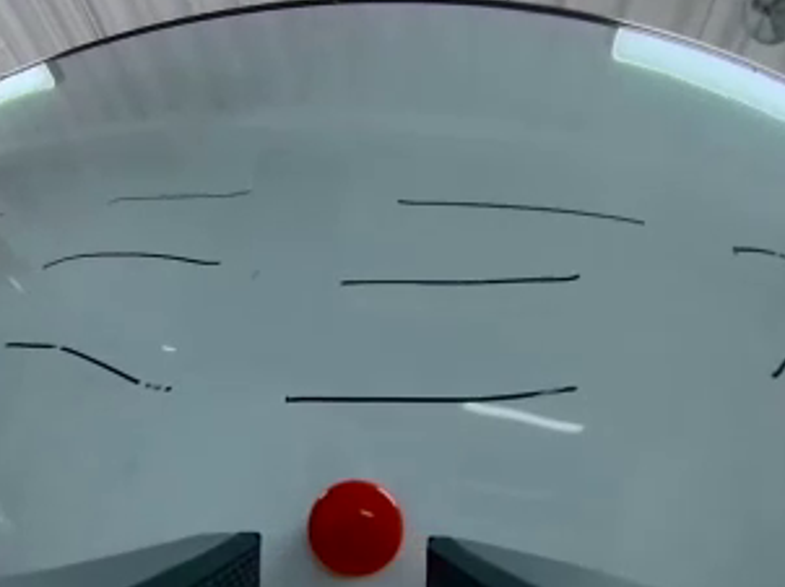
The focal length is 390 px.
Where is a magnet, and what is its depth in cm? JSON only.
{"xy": [352, 528], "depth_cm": 11.4}
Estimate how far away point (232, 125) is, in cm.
24.3
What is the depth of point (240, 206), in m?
0.202
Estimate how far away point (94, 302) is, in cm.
18.6
